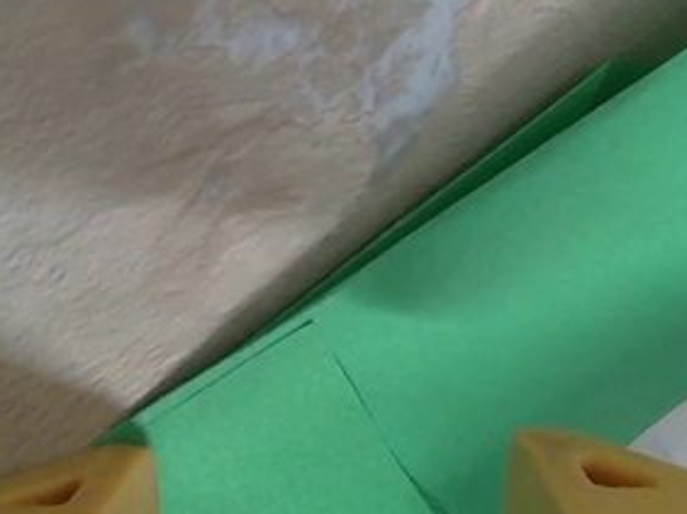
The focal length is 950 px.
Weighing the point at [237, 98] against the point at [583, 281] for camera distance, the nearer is the point at [237, 98].
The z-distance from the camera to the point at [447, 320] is 11.0 cm.
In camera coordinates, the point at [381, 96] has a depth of 8.6 cm.
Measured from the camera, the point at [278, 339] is 9.7 cm away.
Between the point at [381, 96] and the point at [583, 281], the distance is 4.5 cm.
